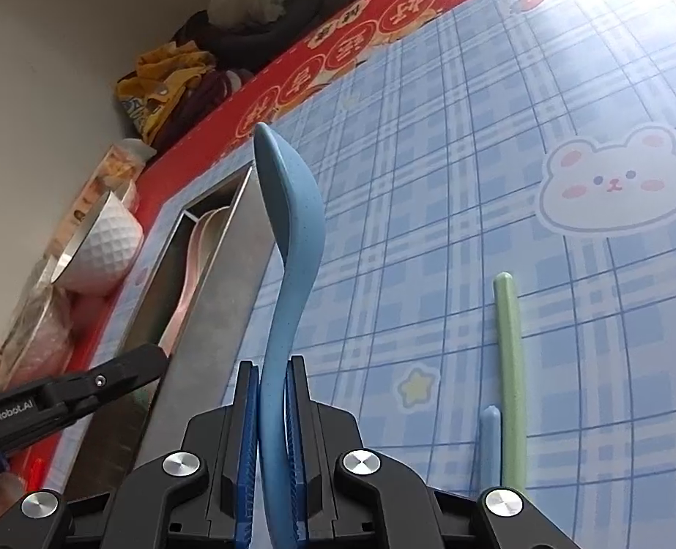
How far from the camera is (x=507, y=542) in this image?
0.06 m

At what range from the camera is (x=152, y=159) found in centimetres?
87.1

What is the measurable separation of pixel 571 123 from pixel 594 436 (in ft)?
0.43

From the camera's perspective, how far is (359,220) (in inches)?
9.60

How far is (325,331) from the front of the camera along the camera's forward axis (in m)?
0.21

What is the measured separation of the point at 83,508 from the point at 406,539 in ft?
0.18

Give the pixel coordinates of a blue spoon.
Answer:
[288,250]

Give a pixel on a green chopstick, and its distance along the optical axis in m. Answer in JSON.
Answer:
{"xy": [511, 367], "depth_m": 0.134}

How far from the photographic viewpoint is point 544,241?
0.509 feet

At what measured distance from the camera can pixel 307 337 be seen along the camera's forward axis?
8.66 inches

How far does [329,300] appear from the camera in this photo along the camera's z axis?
224 mm

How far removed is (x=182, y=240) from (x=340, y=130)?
14.6cm

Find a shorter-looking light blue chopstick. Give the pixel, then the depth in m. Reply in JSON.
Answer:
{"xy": [489, 446], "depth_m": 0.126}

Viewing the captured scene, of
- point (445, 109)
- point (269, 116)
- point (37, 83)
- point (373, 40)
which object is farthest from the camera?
point (37, 83)

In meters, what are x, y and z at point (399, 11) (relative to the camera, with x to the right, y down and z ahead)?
(0.067, -0.248, 0.377)

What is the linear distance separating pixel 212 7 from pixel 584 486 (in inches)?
48.47

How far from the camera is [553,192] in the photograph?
16.3cm

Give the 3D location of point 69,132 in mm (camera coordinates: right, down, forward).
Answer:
(-618, -337, 890)

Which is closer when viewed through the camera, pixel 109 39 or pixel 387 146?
pixel 387 146
